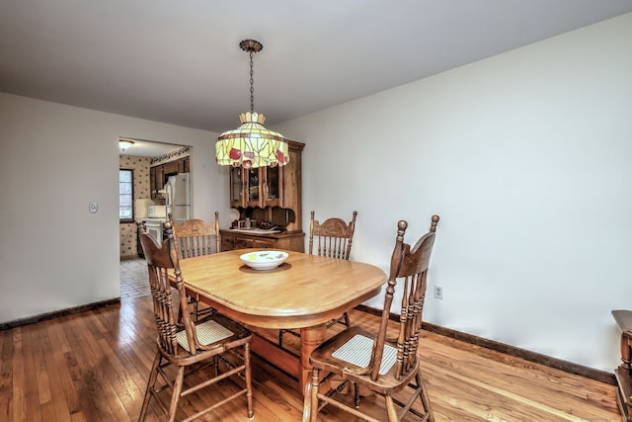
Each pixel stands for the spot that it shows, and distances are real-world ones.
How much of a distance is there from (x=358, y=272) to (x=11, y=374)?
254 centimetres

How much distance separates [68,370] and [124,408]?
779mm

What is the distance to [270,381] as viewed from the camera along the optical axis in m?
1.92

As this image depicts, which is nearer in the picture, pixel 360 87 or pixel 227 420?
pixel 227 420

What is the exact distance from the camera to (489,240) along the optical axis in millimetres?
2342

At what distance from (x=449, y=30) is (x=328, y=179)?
1959 mm

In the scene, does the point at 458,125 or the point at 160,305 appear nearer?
the point at 160,305

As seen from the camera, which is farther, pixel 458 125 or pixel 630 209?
pixel 458 125

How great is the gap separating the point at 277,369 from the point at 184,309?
1.03m

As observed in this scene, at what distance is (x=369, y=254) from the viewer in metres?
3.13

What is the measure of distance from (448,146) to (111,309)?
13.1 ft

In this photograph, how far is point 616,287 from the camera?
1.85m

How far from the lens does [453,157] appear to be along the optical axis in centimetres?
252

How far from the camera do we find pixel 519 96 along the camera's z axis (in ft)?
7.15

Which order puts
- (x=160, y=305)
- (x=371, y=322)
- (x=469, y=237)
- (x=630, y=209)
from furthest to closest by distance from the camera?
1. (x=371, y=322)
2. (x=469, y=237)
3. (x=630, y=209)
4. (x=160, y=305)

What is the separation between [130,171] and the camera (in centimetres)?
654

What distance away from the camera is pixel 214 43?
2027mm

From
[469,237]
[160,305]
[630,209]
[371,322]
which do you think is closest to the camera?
[160,305]

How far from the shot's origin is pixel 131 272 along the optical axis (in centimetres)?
507

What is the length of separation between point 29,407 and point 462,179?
3.35 metres

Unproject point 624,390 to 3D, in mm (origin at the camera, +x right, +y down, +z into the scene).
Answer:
(1671, 973, 1567)

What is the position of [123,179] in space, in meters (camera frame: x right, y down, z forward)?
(-4.31, -0.71, 6.49)

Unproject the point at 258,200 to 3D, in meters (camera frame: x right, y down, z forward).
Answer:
(-0.78, -0.15, 3.90)
